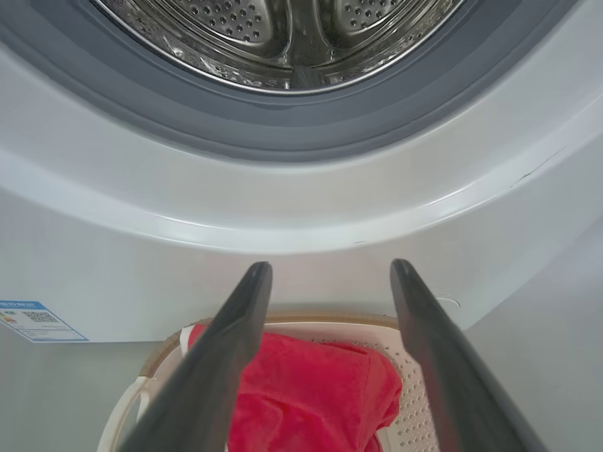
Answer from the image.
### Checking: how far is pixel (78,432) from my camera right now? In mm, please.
Looks like 341 millimetres.

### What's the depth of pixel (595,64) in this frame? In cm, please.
Depth: 16.3 centimetres.

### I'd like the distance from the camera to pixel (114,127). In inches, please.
Roughly 8.3 inches.

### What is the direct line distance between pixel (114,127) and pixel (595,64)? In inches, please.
Roughly 12.0 inches in a straight line.

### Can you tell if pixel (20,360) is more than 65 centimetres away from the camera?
no

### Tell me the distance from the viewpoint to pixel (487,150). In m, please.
That's 0.203 metres.

